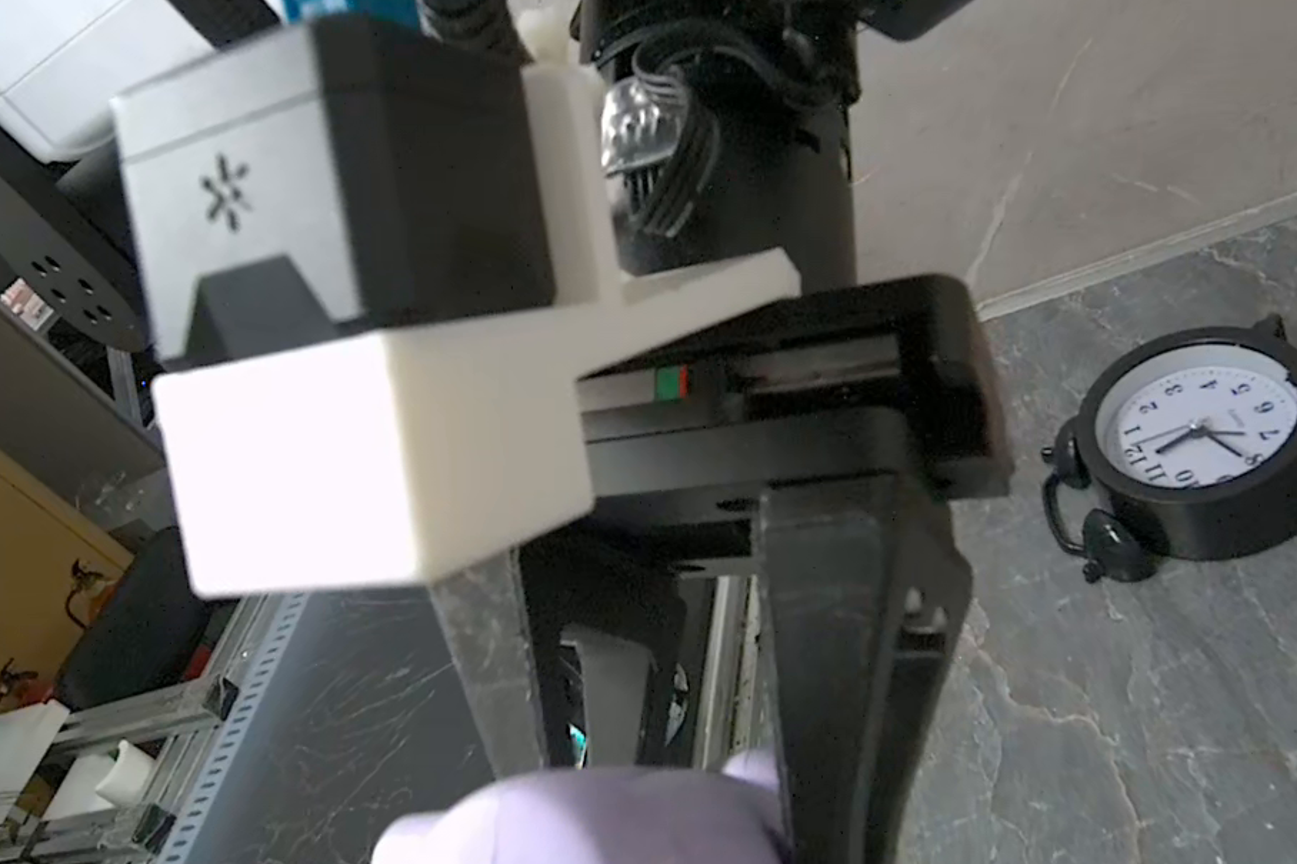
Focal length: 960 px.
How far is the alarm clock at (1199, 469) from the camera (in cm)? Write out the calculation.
True span ≈ 10.9 cm
Edge pixels: (1167, 336), (1222, 559)
Span in pixels = sqrt((1222 - 1167)^2 + (559 - 336)^2) = 230 px
Distance from the camera = focal length * true span / span in pixels = 960 * 10.9 / 230 = 45.5 cm
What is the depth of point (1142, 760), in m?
0.401
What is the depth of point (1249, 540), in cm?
42.6
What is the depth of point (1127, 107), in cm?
60.6
